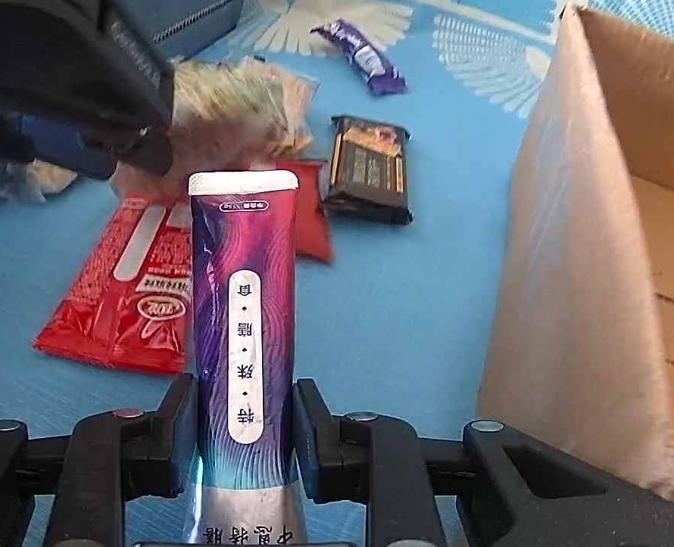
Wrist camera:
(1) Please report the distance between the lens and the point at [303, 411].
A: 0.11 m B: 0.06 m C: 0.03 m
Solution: A: 0.11 m
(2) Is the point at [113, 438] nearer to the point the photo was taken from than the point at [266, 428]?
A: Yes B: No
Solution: A: Yes
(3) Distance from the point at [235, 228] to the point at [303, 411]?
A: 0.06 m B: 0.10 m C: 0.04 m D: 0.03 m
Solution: C: 0.04 m
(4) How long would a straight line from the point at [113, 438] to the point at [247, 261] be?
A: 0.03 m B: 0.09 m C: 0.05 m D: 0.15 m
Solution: C: 0.05 m
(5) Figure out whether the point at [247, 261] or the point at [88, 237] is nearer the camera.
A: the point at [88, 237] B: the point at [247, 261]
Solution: B: the point at [247, 261]
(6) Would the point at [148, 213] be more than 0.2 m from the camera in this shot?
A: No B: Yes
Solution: B: Yes
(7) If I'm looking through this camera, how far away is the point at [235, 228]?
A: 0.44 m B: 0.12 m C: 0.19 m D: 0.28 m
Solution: B: 0.12 m
